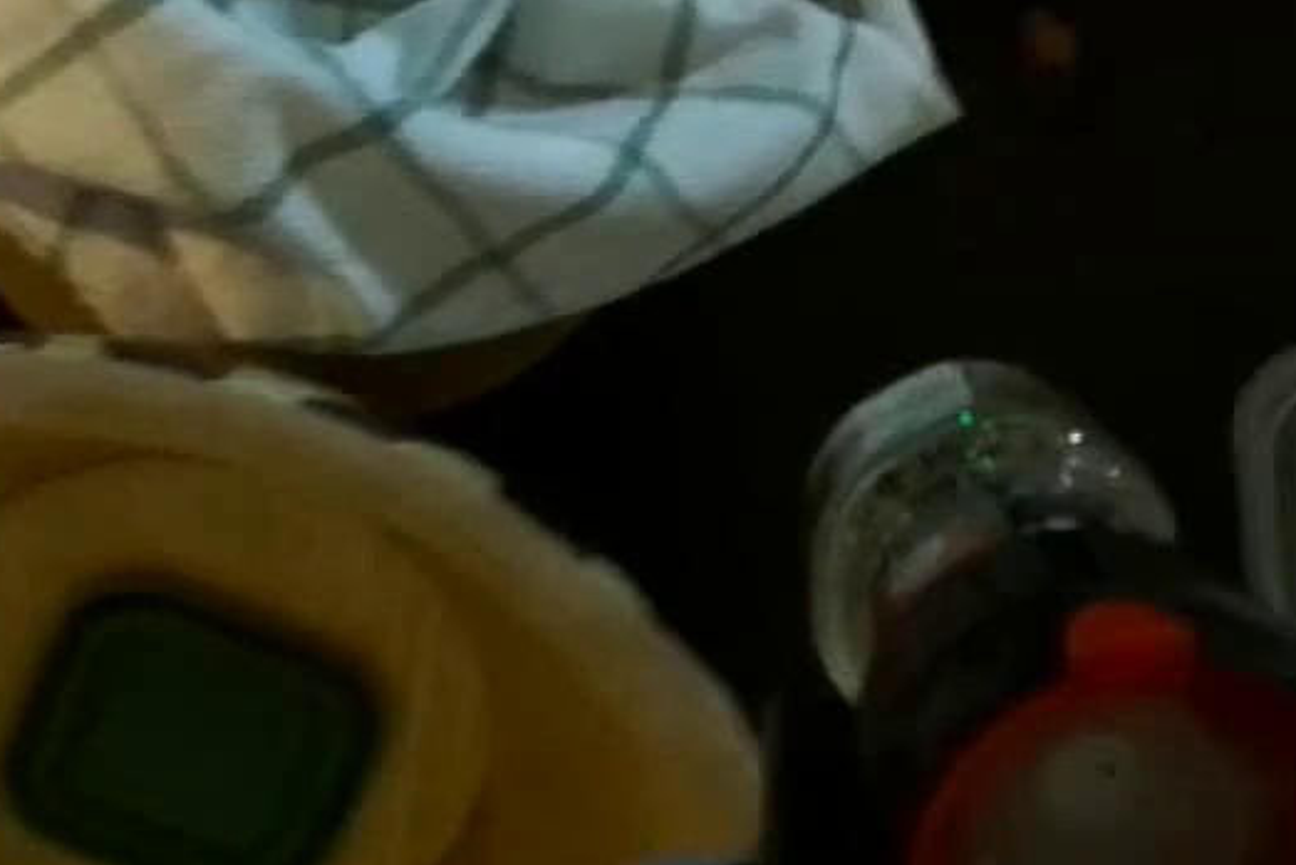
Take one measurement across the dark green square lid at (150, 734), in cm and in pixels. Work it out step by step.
Actual size ≈ 8.9 cm
Endpoints: (36, 685), (346, 818)
Size in pixels = √((346 - 36)² + (818 - 685)²) = 337 px
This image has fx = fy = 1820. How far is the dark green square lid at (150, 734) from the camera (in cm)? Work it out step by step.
Depth = focal length · actual size / size in pixels = 1820 · 8.9 / 337 = 48.1 cm
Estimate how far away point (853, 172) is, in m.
0.413
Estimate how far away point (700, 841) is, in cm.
38.5
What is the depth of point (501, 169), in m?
0.348
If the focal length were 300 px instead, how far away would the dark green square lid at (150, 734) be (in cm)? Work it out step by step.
Depth = focal length · actual size / size in pixels = 300 · 8.9 / 337 = 7.9 cm
